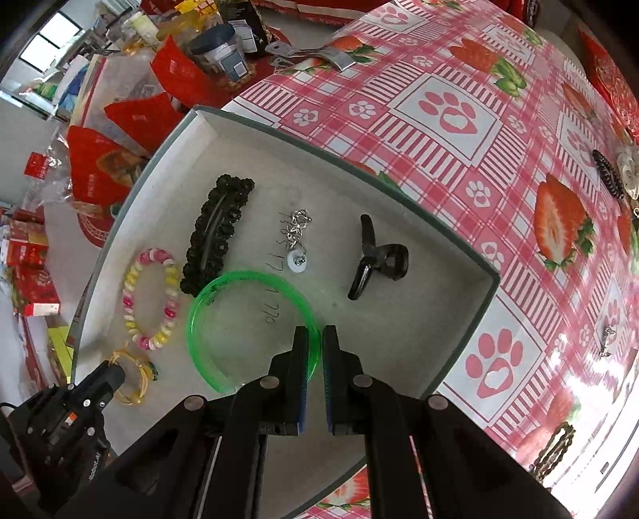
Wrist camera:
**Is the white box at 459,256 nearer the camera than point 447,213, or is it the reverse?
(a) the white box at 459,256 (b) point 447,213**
(a) the white box at 459,256

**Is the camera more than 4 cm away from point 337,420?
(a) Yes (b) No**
(a) Yes

